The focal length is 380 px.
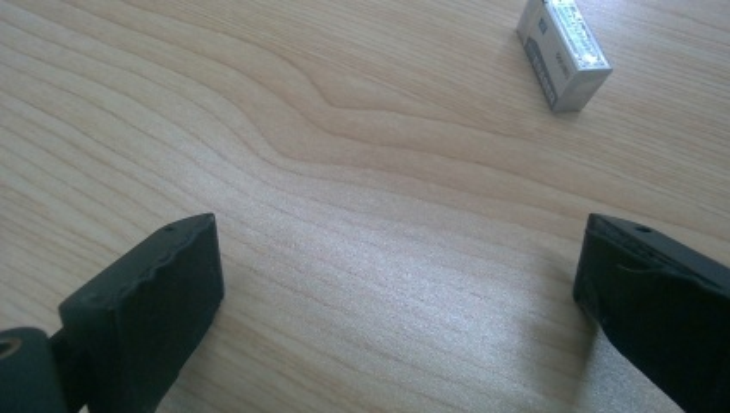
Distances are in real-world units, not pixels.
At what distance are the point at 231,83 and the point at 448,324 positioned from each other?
0.106 meters

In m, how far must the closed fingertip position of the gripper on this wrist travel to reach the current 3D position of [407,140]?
0.029

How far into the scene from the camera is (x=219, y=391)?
0.286ft

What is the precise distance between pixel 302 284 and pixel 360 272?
0.052 ft

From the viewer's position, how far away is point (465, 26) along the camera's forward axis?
0.144 meters

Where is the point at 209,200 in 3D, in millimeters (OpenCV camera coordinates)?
(-46, -2, 110)

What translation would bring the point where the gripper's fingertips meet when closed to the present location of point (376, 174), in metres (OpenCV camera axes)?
(-0.005, -0.016, 0.001)

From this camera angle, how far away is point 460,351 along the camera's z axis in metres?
0.091

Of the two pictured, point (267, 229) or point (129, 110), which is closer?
point (267, 229)

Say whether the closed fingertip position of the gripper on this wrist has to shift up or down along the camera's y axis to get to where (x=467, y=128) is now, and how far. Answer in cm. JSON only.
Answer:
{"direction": "up", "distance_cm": 3.2}

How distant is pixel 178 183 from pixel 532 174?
4.24 inches

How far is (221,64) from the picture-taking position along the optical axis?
0.445ft

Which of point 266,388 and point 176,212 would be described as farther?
point 176,212

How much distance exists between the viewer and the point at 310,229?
0.347 feet

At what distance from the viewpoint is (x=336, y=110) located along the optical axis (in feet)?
0.411

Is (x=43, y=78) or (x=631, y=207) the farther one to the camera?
(x=43, y=78)

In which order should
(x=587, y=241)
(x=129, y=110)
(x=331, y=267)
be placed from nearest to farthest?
(x=587, y=241)
(x=331, y=267)
(x=129, y=110)

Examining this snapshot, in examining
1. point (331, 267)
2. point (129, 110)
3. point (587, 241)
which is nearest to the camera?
point (587, 241)

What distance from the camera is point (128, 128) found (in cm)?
12.3

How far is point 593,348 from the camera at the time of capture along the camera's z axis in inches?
3.59

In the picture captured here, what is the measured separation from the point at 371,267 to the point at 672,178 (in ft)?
0.314

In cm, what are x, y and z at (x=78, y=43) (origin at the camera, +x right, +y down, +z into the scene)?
(-10.9, -6.2, 14.1)

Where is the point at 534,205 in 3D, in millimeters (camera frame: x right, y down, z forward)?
(50, 0, 109)

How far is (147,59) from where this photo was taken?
137 millimetres

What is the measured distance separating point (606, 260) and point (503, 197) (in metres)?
0.039

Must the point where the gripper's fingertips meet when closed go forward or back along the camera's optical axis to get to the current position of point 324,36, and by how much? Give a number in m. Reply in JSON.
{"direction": "forward", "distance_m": 0.030}

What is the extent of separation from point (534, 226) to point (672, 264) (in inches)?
1.70
